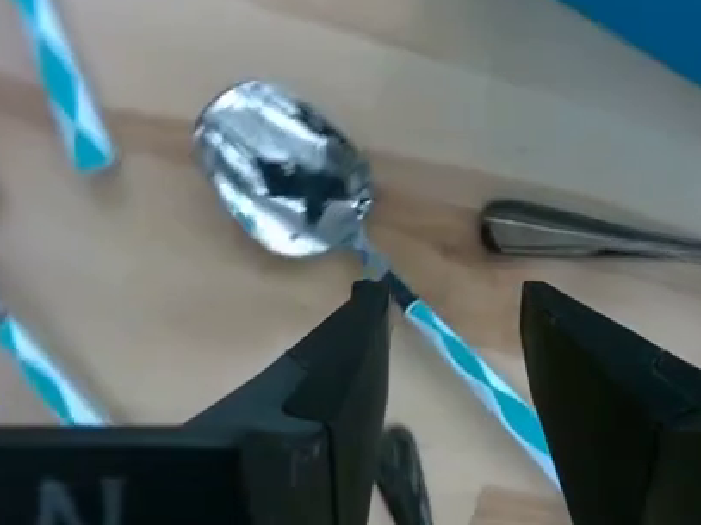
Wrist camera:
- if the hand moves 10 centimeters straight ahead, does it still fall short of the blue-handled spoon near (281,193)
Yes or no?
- no
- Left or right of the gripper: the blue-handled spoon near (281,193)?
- left
